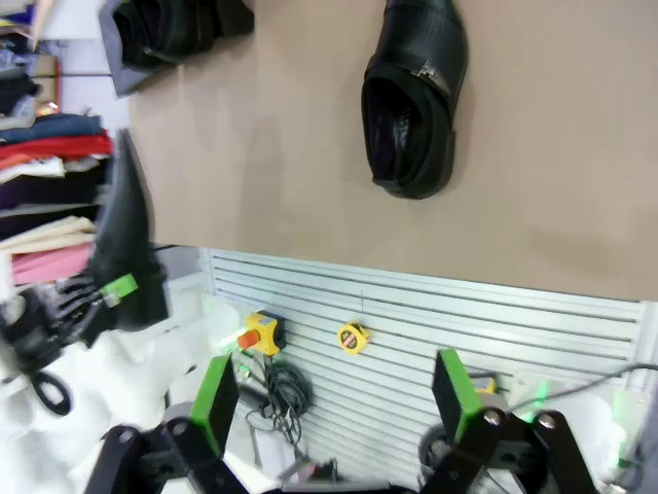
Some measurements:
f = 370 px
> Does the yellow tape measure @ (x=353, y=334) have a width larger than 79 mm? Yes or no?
no
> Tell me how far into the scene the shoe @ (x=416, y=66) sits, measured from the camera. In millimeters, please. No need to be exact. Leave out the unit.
316
